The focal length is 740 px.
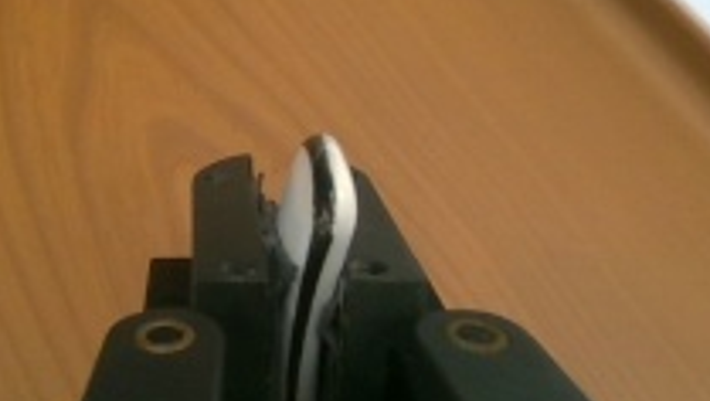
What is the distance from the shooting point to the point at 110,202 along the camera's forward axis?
189 millimetres

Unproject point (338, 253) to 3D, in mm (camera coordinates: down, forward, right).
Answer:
(6, 84, -2)

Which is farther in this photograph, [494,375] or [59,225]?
[59,225]

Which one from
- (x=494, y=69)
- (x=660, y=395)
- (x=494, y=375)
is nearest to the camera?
(x=494, y=375)

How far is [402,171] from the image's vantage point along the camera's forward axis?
19.3 cm

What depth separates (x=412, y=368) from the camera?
7.4 cm

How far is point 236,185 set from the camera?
95 mm

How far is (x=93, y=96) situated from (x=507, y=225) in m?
0.12

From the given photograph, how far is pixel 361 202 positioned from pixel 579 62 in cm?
12.8

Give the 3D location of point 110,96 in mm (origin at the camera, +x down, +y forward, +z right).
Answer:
(-29, 199, -69)

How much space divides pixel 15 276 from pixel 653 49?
175mm

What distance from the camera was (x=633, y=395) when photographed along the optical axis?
6.97 inches

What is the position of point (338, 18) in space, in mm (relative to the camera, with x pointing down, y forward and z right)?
(-51, 208, -5)

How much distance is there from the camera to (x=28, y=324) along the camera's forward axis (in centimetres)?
17.8

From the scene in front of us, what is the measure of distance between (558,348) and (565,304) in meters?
0.01

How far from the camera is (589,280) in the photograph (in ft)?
0.61

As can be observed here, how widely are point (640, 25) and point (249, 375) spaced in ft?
0.54

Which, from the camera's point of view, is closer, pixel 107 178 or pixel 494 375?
pixel 494 375

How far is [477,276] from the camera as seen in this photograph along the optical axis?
185 millimetres

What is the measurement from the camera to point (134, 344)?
0.07 meters

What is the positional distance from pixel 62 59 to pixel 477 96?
0.12 meters

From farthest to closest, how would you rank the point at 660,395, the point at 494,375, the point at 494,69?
the point at 494,69 → the point at 660,395 → the point at 494,375
